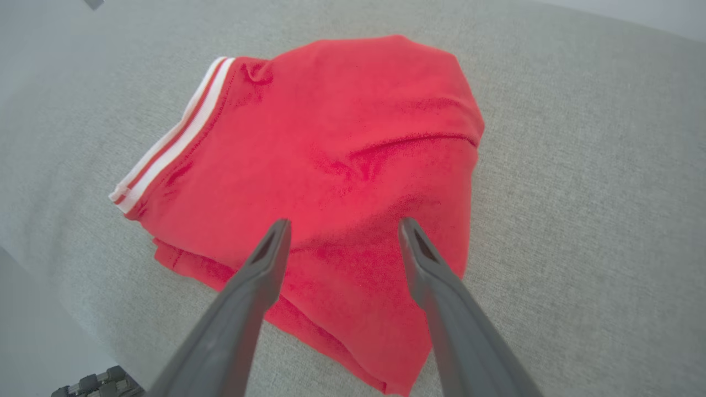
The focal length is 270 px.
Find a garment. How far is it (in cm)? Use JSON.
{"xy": [342, 160], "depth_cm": 15.1}
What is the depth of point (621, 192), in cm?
16.9
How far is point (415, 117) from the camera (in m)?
0.13
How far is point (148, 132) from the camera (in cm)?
24.3
